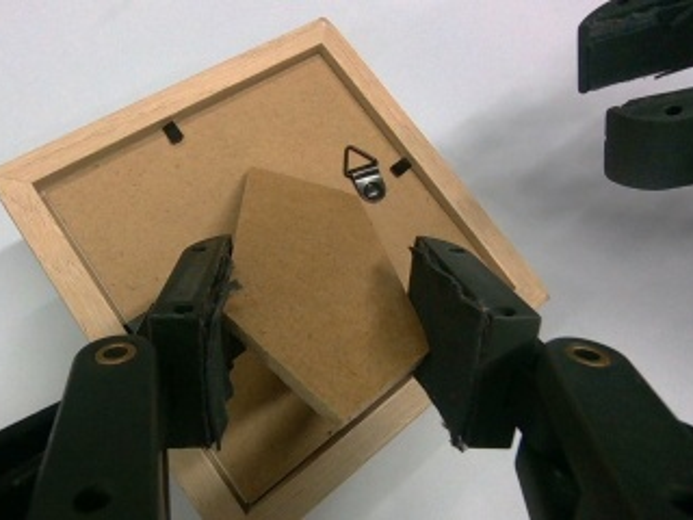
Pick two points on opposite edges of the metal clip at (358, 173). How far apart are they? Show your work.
Real size ≈ 1.1 cm
Opposite edges: (345, 173), (380, 173)
Apparent size = 380 - 345 = 35 px
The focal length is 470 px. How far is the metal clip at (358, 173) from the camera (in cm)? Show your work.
Depth = focal length * real size / apparent size = 470 * 1.1 / 35 = 14.8 cm
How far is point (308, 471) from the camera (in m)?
0.102
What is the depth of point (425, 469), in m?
0.146
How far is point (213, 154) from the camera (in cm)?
13.5
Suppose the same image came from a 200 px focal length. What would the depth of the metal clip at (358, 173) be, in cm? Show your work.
Depth = focal length * real size / apparent size = 200 * 1.1 / 35 = 6.3 cm
